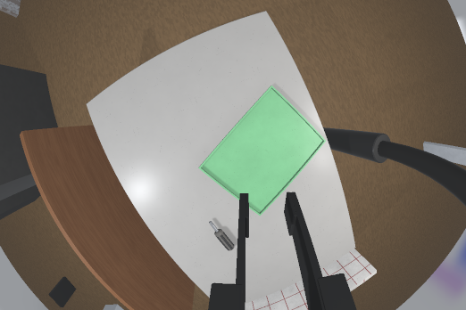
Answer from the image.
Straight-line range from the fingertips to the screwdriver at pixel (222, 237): 13.6 in.
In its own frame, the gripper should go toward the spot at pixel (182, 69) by 6.3 in left and 4.1 in up.
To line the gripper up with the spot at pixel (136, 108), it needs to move 10.7 in left.
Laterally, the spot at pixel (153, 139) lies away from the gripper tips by 9.0 in left.
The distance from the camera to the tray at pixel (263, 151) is 17.0 in.
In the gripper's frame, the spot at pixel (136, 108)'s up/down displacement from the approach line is 1.0 in up.
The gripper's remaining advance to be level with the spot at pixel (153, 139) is 10.3 in.
